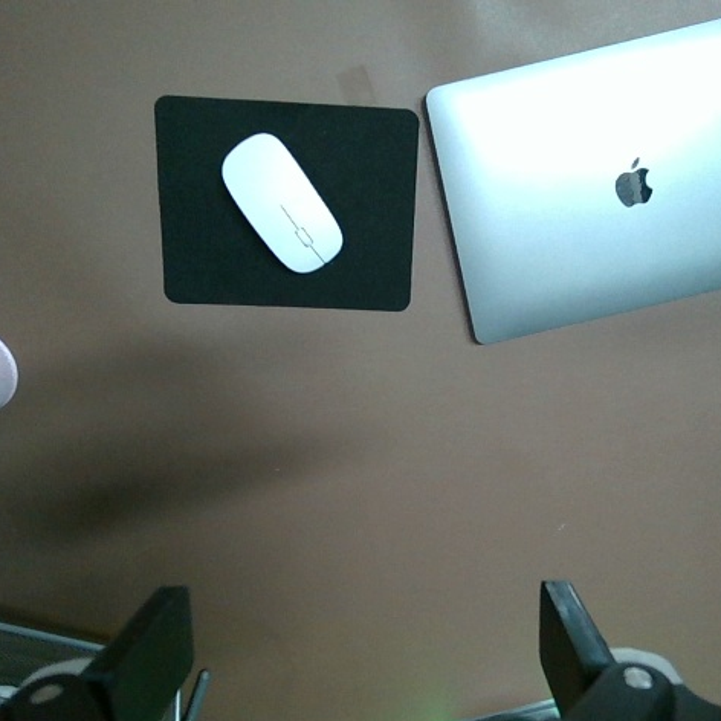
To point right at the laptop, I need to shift 18.7 cm to the right and 19.4 cm up.
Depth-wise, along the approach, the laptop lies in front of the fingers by 33.4 cm.
